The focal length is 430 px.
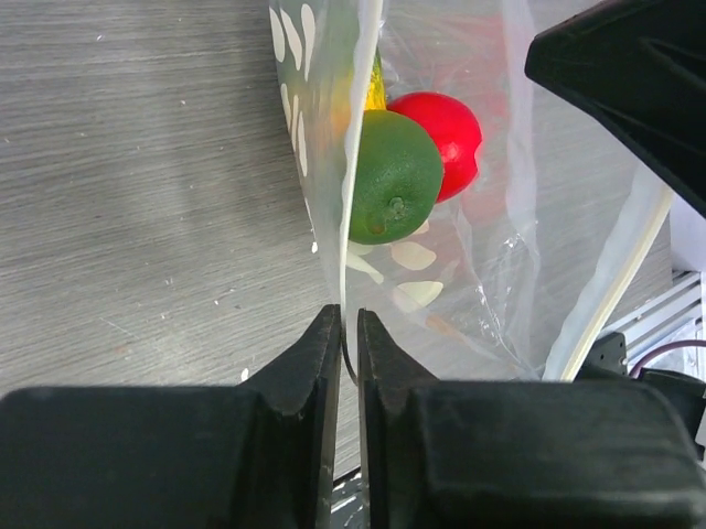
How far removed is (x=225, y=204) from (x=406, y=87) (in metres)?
0.178

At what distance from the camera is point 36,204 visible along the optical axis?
0.239 metres

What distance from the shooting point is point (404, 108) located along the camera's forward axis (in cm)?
27.1

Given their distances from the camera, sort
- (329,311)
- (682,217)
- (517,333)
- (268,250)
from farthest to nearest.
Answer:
(682,217), (517,333), (268,250), (329,311)

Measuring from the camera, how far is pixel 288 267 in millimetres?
316

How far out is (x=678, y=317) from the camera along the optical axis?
2.017 feet

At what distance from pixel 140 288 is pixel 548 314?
40.1 centimetres

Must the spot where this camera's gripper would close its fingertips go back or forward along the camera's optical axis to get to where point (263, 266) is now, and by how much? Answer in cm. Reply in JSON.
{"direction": "forward", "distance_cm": 15.7}

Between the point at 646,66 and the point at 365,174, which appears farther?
the point at 365,174

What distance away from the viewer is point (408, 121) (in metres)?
0.236

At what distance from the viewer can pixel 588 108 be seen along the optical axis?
0.123 metres

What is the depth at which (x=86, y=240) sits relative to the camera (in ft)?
0.828

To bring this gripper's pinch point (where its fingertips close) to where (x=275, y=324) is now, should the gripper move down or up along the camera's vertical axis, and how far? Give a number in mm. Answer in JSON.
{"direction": "down", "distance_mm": 25}

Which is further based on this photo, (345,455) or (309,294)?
(345,455)

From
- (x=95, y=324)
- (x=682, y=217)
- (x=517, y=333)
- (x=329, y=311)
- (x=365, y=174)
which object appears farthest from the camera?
(x=682, y=217)

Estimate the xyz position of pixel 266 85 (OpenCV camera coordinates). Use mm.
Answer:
(-60, -125, 296)

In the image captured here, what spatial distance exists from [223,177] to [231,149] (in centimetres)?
2.0

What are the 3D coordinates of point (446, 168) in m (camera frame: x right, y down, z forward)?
(0.058, -0.062, 0.271)

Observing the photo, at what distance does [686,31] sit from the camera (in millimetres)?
95

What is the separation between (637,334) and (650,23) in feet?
1.881

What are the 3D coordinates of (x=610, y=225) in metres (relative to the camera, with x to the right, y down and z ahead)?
(0.307, -0.049, 0.511)

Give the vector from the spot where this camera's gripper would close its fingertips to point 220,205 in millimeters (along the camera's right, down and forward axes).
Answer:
(-87, -58, 139)

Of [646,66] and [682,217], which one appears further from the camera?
[682,217]

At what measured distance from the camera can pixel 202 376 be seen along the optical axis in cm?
29.3

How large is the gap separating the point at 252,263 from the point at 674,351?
0.624 metres

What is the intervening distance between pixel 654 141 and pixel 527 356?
15.11 inches

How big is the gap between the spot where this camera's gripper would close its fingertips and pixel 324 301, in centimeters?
18.6
